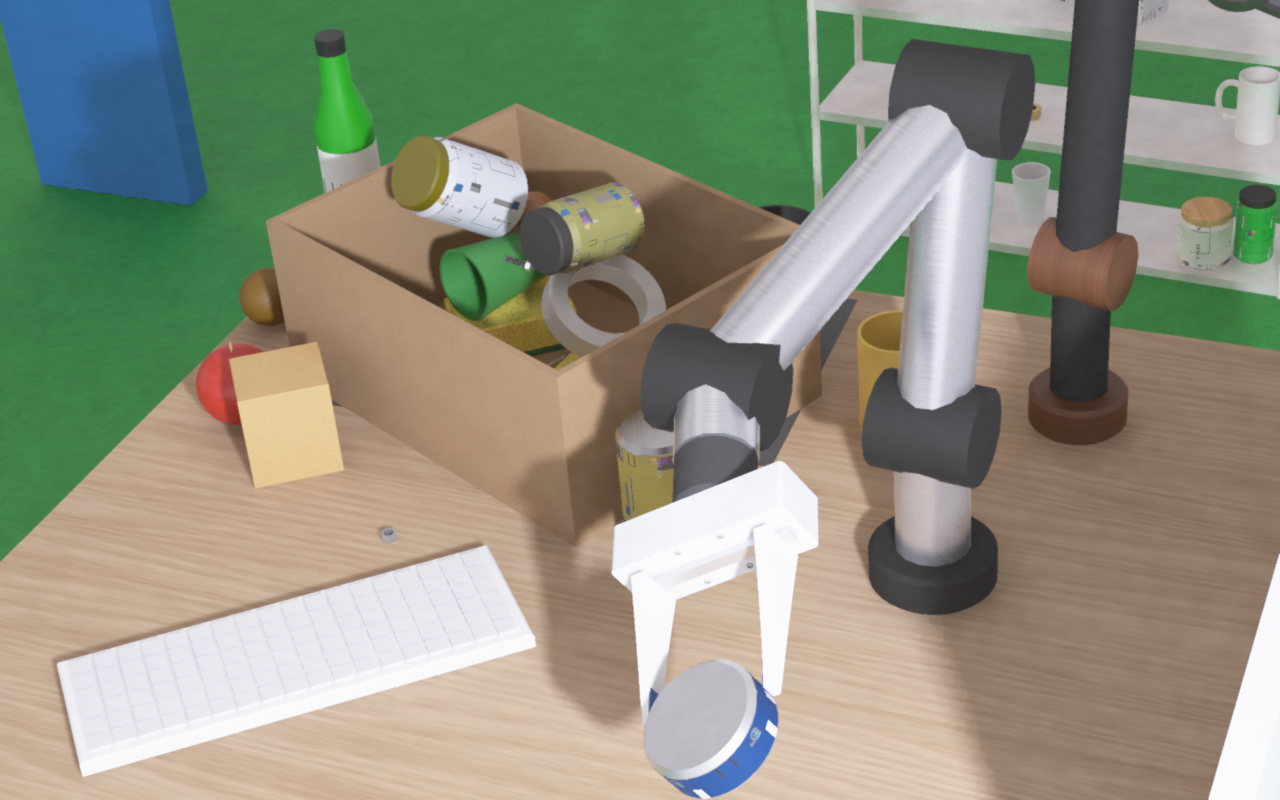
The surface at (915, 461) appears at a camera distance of 174cm.
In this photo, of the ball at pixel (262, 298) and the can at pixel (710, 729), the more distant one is the ball.
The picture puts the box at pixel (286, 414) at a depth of 199cm.
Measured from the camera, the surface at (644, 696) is 149cm away.
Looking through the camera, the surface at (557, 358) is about 215cm away.
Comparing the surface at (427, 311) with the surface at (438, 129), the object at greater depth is the surface at (438, 129).
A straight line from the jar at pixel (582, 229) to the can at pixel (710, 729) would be 70cm long.
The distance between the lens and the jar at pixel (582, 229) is 202cm.
